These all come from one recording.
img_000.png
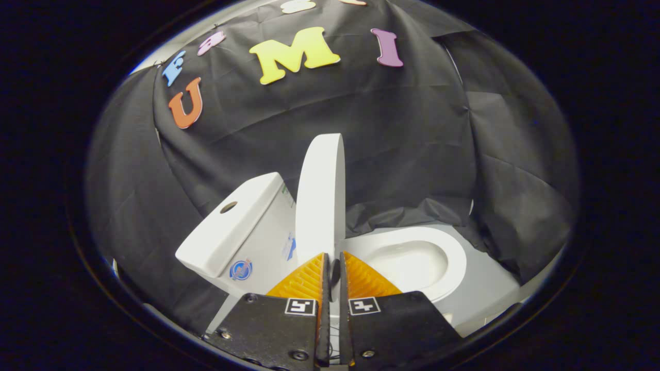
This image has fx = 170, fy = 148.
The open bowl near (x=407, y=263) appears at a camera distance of 51 cm.
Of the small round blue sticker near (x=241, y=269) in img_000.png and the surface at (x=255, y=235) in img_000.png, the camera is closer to the small round blue sticker near (x=241, y=269) in img_000.png.
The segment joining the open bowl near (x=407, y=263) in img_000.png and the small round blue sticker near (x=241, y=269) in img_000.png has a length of 54 cm.
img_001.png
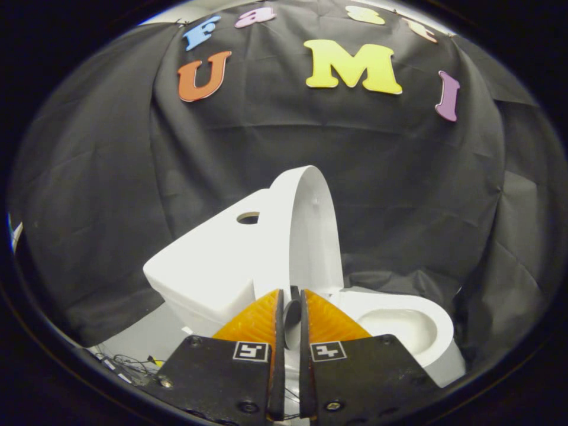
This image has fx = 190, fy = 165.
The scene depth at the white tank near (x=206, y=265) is 18 cm.
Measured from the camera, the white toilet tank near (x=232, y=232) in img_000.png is 24 cm away.
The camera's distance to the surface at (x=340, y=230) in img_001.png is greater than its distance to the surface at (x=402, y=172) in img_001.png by 24 cm.
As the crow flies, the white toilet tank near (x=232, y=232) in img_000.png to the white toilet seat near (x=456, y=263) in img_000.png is 60 cm.
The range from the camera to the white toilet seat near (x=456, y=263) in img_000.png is 36 cm.
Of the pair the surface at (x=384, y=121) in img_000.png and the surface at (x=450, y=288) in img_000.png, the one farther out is the surface at (x=384, y=121) in img_000.png.
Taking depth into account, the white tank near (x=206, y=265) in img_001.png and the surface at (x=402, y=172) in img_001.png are 91 cm apart.
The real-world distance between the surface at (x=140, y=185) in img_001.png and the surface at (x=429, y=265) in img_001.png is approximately 184 cm.
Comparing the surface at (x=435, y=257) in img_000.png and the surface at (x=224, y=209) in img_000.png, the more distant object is the surface at (x=435, y=257) in img_000.png.
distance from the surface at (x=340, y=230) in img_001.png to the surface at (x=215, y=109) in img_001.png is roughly 99 cm
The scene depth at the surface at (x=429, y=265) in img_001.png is 91 cm.
